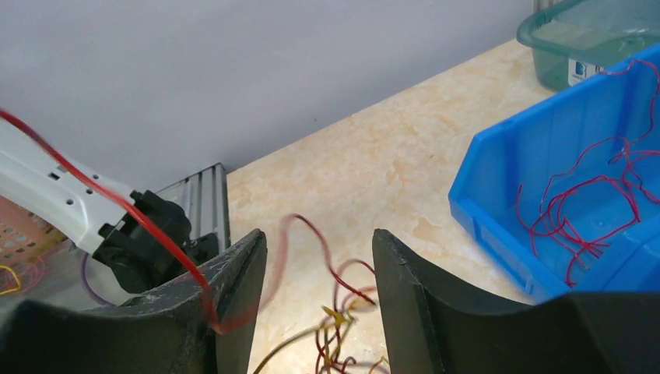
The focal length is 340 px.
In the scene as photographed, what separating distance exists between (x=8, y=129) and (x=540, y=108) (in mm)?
480

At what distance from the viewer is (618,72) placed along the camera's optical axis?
1.012 ft

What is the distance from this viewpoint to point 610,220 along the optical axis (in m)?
0.32

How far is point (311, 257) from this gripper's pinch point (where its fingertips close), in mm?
281

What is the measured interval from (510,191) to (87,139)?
0.67m

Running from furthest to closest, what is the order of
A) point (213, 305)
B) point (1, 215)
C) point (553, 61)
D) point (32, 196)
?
point (1, 215), point (553, 61), point (32, 196), point (213, 305)

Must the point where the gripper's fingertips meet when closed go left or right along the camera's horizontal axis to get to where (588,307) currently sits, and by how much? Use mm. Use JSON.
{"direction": "right", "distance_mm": 30}

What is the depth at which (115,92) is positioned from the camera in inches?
22.08

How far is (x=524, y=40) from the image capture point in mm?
471

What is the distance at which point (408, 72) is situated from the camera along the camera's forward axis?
685 mm

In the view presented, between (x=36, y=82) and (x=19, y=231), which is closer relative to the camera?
(x=36, y=82)

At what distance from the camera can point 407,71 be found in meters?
0.68

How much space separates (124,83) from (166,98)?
0.221 ft

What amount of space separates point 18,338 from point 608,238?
1.321 feet

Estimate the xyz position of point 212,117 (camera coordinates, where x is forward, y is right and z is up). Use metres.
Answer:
(0.628, -0.221, 0.135)

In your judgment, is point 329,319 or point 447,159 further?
point 447,159

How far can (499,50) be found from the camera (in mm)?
638

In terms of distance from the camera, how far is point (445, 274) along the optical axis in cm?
9.3

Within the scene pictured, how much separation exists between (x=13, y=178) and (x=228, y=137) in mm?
388

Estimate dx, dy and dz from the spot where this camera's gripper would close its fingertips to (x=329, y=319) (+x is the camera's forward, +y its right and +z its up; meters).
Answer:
(0.201, 0.003, -0.115)

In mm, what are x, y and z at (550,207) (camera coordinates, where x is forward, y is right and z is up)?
(349, 231, -19)

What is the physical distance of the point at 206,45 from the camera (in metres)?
0.56

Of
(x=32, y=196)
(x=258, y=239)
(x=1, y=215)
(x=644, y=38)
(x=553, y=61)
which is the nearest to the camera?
(x=258, y=239)

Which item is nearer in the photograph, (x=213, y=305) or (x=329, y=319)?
(x=213, y=305)

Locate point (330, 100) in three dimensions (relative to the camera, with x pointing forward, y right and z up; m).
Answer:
(0.674, 0.000, 0.177)

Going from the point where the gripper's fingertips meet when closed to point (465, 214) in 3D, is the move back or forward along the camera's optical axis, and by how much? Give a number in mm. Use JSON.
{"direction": "forward", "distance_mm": 178}

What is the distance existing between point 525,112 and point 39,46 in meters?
0.66
